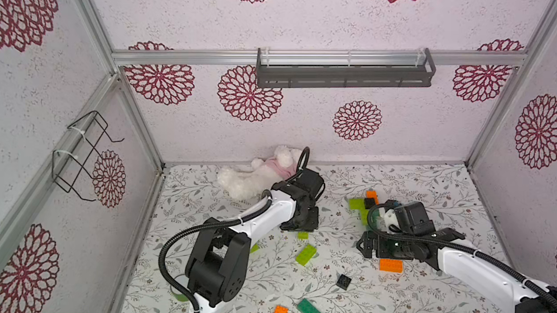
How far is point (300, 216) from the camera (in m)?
0.815
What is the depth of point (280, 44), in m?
0.930
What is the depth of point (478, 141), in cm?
119.2
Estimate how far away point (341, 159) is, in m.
1.273
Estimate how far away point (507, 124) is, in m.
1.079
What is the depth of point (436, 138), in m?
1.210
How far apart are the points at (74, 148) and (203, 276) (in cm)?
48.3
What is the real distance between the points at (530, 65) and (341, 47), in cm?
54.7
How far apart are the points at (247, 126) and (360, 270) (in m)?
0.615
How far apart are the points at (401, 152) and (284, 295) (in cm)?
70.6
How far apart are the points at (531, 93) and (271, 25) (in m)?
0.781
